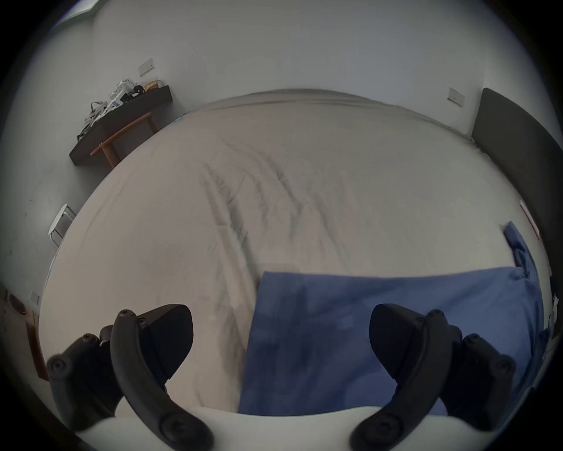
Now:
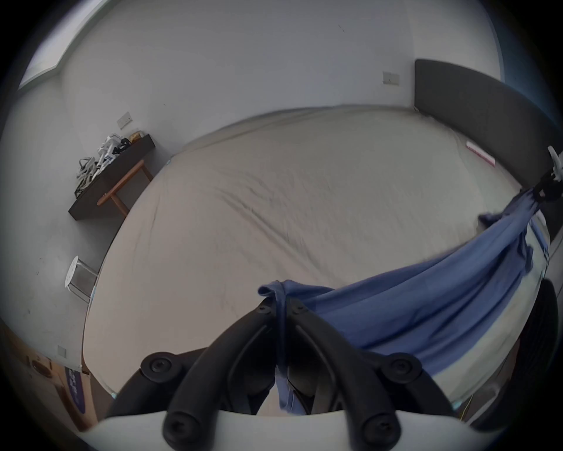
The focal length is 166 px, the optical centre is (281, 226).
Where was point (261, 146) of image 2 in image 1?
[294, 120]
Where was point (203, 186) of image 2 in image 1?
[192, 157]
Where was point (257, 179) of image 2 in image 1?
[275, 165]
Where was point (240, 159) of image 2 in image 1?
[259, 129]
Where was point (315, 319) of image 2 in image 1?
on the gripper
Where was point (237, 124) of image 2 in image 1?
[270, 93]
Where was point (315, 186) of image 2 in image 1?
[383, 214]
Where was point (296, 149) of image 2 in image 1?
[347, 136]
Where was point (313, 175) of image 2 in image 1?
[378, 188]
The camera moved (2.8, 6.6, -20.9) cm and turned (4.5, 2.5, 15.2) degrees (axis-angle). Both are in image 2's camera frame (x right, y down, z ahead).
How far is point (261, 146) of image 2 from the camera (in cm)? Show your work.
In image 1: (294, 120)
Lens distortion: too large to triangulate
Estimated depth ≈ 63.3 cm
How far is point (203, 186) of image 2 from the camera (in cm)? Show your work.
In image 1: (192, 157)
Lens distortion: too large to triangulate
Estimated depth ≈ 51.6 cm
